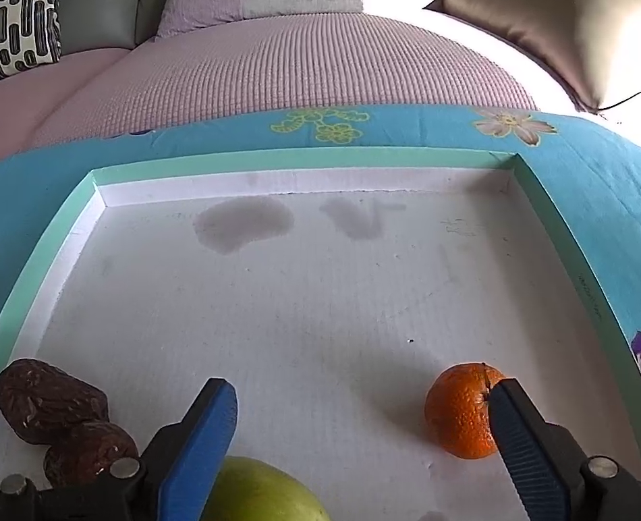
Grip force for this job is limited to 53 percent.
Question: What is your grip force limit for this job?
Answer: My grip force limit is 53 percent.

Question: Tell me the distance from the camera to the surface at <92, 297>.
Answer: 21.2 centimetres

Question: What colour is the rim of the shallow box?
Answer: Light green

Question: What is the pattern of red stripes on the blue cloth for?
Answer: It has flowers, not red stripes.

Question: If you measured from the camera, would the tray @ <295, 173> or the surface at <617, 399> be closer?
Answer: The surface at <617, 399>

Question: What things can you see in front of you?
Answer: I can see an orange, part of a green fruit, two dark wrinkled dried fruits, a shallow box, a blue floral cloth and some cushions.

